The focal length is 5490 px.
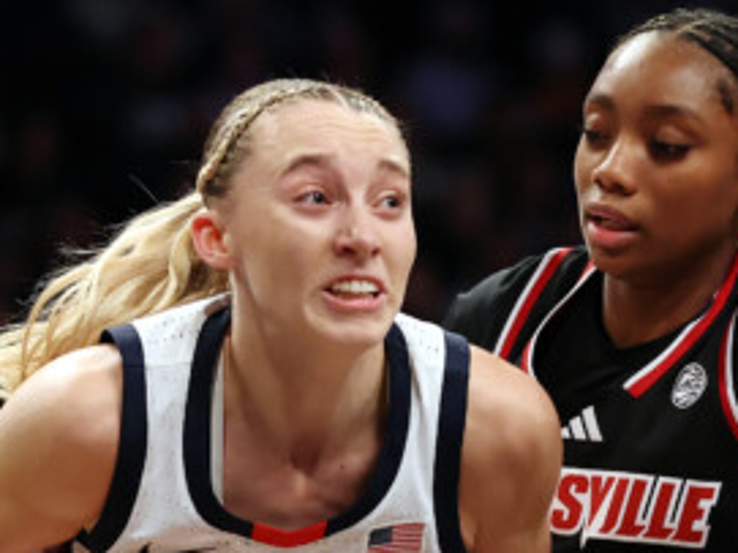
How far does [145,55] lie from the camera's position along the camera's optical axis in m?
22.6

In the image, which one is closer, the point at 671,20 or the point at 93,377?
the point at 93,377

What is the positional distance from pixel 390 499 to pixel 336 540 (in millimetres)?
98

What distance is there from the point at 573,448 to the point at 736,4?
17.1m

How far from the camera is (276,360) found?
752cm

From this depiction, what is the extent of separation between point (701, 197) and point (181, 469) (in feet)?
4.31

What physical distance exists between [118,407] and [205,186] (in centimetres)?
52

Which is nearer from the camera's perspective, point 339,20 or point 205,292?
point 205,292

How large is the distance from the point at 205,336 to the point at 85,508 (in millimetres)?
362

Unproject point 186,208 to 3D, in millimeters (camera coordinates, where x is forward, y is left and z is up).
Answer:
(8182, 272, 101)

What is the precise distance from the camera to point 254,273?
7451mm

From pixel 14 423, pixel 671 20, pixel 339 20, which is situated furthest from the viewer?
pixel 339 20

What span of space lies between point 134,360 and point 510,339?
1446mm

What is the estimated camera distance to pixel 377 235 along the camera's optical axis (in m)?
7.33

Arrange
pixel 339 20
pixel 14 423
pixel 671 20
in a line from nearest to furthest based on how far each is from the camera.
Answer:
pixel 14 423 → pixel 671 20 → pixel 339 20

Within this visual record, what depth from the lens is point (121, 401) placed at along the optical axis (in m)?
7.34

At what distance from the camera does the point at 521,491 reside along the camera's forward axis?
7621mm

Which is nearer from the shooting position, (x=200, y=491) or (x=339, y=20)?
(x=200, y=491)

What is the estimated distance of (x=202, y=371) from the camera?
748 centimetres

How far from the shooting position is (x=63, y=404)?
285 inches

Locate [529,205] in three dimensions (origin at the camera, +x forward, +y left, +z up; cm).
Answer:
(2271, -66, 29)

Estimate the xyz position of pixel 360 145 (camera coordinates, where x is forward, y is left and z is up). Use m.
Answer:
(7.41, 0.01, 0.18)

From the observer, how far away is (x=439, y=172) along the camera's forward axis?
76.2 feet
